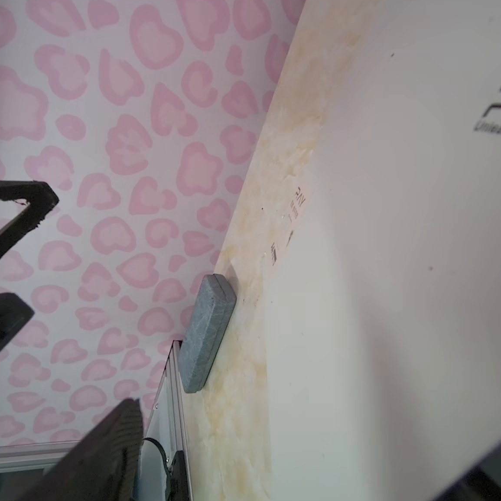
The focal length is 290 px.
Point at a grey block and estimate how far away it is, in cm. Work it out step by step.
Location: (216, 295)
Edge pixels: (186, 392), (223, 276)
Size in pixels = √((223 − 186)² + (392 − 276)²) = 122 px
True size ≈ 16.5 cm
Distance from the camera = focal length × true size ÷ size in pixels = 290 × 16.5 ÷ 122 = 39.2 cm
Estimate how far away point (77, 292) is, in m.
0.53
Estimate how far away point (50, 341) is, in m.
0.55
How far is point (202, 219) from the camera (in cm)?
55.3
